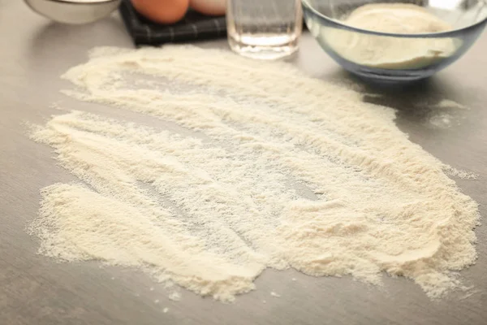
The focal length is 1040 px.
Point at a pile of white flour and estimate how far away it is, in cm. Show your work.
Location: (244, 179)
Opposite edges: (33, 136), (475, 218)
Apparent size = sqrt((475 - 33)^2 + (218 - 136)^2) = 450 px
True size ≈ 32.0 cm
Distance from the camera = focal length * true size / apparent size = 1040 * 32.0 / 450 = 74.0 cm
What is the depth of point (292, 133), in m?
0.799
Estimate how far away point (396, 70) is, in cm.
84.0
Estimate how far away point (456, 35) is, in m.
0.808
